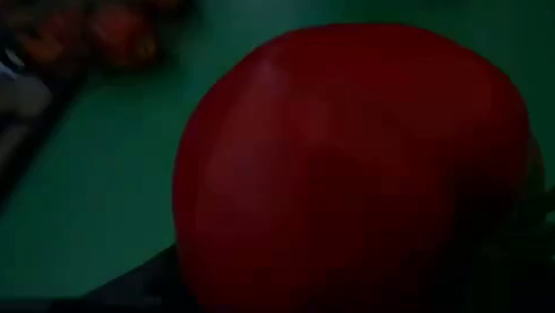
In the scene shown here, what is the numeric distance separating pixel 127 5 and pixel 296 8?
219 mm

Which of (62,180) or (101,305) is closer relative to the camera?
(101,305)

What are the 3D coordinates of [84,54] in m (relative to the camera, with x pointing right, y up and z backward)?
(-0.267, 0.141, -0.539)

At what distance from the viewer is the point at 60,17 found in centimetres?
49.4

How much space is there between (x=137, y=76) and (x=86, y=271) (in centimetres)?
25.6

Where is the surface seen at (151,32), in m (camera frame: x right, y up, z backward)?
(-0.160, 0.158, -0.493)

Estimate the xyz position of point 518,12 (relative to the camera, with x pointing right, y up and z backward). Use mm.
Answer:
(190, 114, -276)

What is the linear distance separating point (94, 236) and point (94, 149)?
0.123 m

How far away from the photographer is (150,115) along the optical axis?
16.58 inches

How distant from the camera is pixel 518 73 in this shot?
24.4 cm

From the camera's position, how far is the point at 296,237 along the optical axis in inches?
2.45

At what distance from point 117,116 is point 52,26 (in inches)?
6.52

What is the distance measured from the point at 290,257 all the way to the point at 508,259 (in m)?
0.045

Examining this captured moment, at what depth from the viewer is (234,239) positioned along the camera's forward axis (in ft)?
0.211

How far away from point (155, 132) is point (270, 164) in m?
0.359

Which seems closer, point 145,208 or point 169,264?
point 169,264

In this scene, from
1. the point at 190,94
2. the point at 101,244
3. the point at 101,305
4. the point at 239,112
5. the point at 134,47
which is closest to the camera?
the point at 101,305

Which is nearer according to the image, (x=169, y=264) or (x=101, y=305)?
(x=101, y=305)

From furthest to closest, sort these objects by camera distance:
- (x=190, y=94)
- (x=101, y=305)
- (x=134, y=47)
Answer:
1. (x=134, y=47)
2. (x=190, y=94)
3. (x=101, y=305)

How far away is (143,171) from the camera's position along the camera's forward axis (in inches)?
14.43

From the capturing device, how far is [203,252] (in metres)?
0.067

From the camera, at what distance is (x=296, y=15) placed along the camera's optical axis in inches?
16.20

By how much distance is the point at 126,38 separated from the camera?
472 mm
